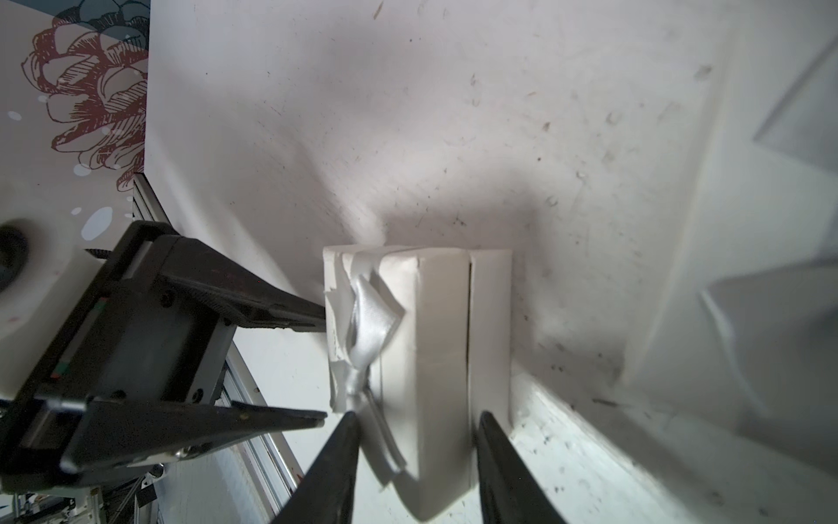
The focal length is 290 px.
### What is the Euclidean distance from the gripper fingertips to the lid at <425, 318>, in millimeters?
~38 mm.

